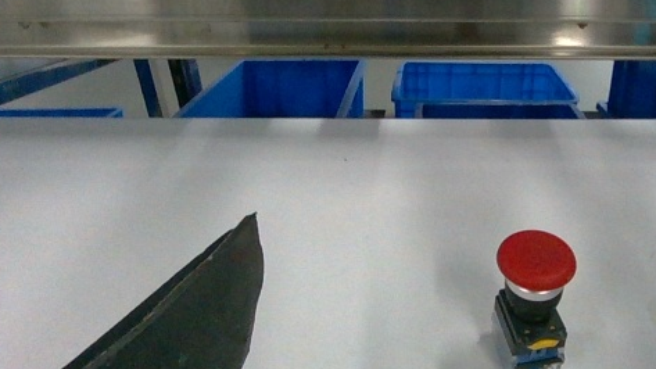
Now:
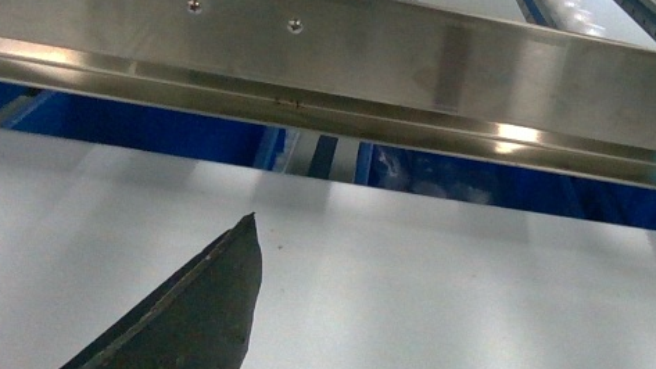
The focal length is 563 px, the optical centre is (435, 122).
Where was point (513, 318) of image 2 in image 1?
[545, 183]
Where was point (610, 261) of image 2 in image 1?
[626, 141]
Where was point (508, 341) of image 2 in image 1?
[542, 197]
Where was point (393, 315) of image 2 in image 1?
[443, 190]
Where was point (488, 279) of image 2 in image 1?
[520, 162]
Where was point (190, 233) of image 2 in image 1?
[275, 160]
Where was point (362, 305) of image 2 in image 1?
[417, 187]
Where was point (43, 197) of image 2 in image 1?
[163, 152]
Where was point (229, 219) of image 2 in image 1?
[304, 149]
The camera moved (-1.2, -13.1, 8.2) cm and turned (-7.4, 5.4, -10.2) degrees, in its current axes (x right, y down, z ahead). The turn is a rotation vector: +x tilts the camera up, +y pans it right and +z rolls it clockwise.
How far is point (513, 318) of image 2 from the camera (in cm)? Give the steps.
Same point in image 1: (545, 183)
Lens distortion: small
Corrected for the turn = (545, 183) rotated by (7.4, -5.4, 10.2) degrees = (485, 124)
Parallax in y = 124 - 318 = -194 px
Pixels from centre = 124 - 122 = 2 px
Depth = (focal length × move down - pixels from centre × move ahead) / parallax = (563 × (-13.1) - 2 × 8.2) / (-194) = (-7375.3 - 16.4) / (-194) = -7391.7 / (-194) = 38.1 cm
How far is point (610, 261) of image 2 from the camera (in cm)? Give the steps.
Same point in image 1: (626, 141)
Lens distortion: small
Corrected for the turn = (626, 141) rotated by (7.4, -5.4, 10.2) degrees = (569, 97)
Parallax in y = 97 - 261 = -164 px
Pixels from centre = 97 - 122 = -25 px
Depth = (focal length × move down - pixels from centre × move ahead) / parallax = (563 × (-13.1) - (-25) × 8.2) / (-164) = (-7375.3 - (-205)) / (-164) = -7170.3 / (-164) = 43.7 cm
